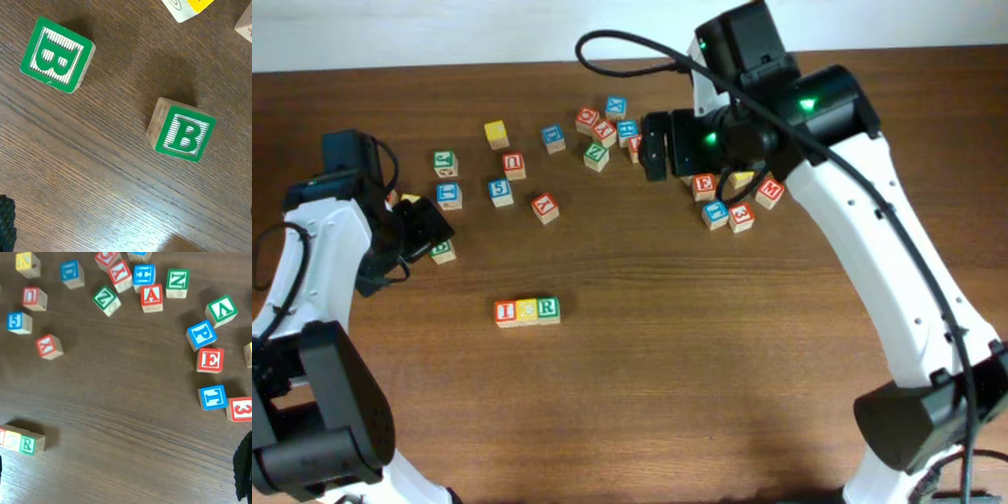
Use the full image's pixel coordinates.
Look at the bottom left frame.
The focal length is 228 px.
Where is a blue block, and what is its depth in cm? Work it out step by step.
Position in the image: (143, 274)
Opposite edges: (133, 276), (155, 276)
Size in pixels = 155 − 133 = 22 px
Actual size ≈ 3.2 cm
Depth = focal length × actual size ÷ size in pixels = 228 × 3.2 ÷ 22 = 33.2 cm
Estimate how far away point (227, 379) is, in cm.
32.4
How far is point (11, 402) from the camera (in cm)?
42.0
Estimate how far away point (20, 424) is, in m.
0.412
